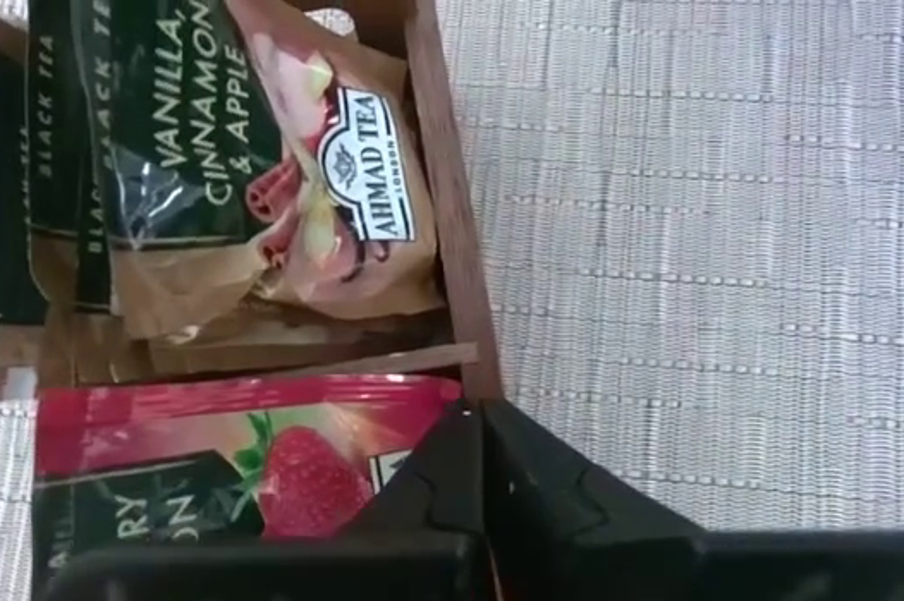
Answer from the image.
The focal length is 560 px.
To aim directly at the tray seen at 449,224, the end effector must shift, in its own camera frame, up.
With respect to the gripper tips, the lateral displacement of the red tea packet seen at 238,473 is 0.04 metres left.
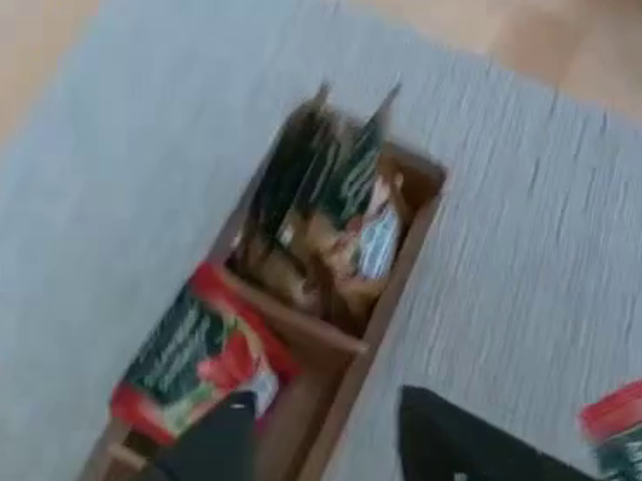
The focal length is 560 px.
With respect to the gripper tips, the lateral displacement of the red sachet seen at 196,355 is 0.04 metres left.
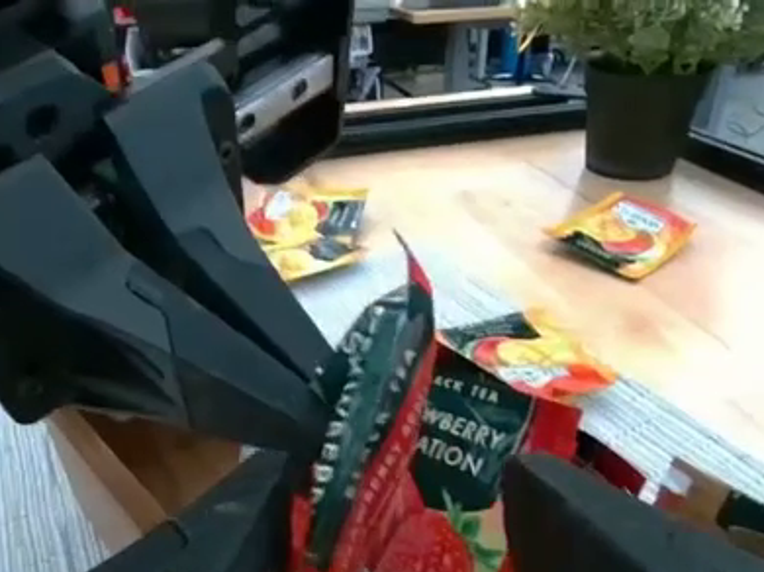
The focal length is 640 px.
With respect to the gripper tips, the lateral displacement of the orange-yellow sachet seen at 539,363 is 0.08 metres right.
